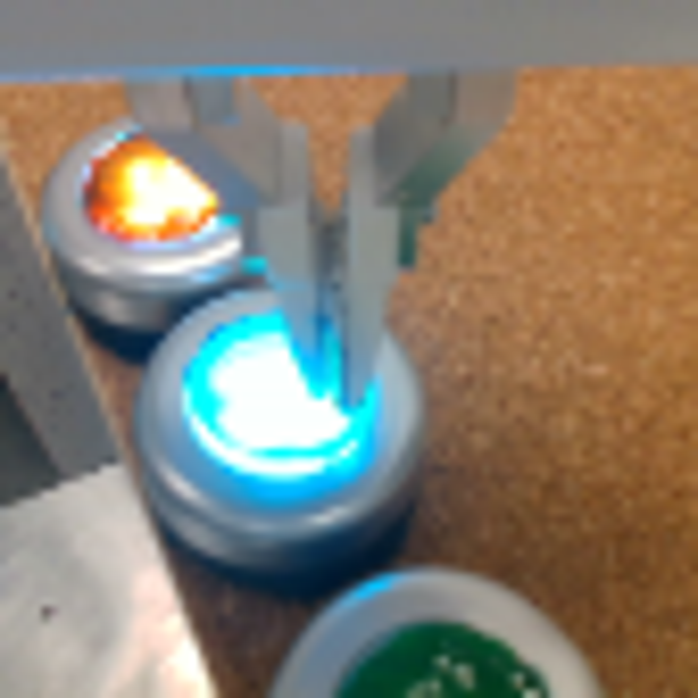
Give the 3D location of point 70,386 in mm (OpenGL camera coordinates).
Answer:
(-440, -55, -1346)

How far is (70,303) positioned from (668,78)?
22.2 cm

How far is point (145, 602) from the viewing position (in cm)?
62.1

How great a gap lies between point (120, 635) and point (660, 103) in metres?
0.49

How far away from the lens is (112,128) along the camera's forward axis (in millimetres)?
241

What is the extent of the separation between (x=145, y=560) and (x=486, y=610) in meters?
0.51

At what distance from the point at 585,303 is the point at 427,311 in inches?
1.85

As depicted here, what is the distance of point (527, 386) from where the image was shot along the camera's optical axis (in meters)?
0.24

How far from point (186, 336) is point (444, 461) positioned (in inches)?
2.95

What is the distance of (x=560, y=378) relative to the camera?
0.24 metres

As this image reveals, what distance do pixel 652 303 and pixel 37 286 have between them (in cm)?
105.7

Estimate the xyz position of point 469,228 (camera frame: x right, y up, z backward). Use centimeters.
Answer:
(3.5, 3.9, -27.6)

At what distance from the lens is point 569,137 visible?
29.9 centimetres

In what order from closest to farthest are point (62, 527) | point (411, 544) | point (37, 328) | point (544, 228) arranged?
point (411, 544) → point (544, 228) → point (62, 527) → point (37, 328)

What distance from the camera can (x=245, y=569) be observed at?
19.3cm

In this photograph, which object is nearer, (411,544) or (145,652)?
(411,544)

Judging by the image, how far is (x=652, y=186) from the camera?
287mm

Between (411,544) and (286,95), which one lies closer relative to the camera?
(411,544)

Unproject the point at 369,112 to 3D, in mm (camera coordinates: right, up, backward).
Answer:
(4, 83, -304)

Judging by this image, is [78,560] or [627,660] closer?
[627,660]

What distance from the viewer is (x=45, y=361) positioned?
1.29m

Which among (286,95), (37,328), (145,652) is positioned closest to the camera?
(286,95)

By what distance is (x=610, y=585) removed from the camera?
0.21 meters
